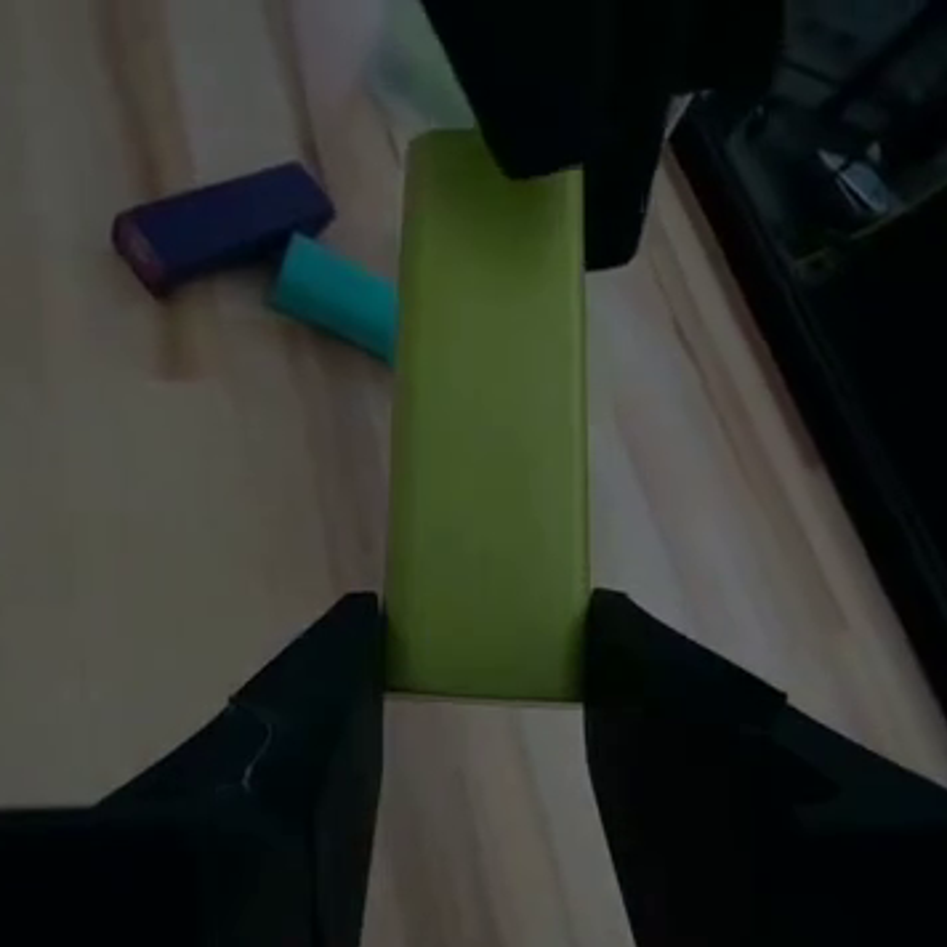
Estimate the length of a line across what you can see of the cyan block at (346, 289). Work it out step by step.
Real span: about 2.5 cm
Edges: (327, 332), (358, 265)
Apparent span = sqrt((358 - 327)^2 + (332 - 265)^2) = 74 px
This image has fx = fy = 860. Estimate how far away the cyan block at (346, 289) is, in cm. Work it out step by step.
Depth = focal length * real span / apparent span = 860 * 2.5 / 74 = 29.1 cm
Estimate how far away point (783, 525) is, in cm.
36.5
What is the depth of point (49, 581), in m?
0.205
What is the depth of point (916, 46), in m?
2.768
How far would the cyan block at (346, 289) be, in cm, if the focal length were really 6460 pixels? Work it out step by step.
Depth = focal length * real span / apparent span = 6460 * 2.5 / 74 = 218.2 cm
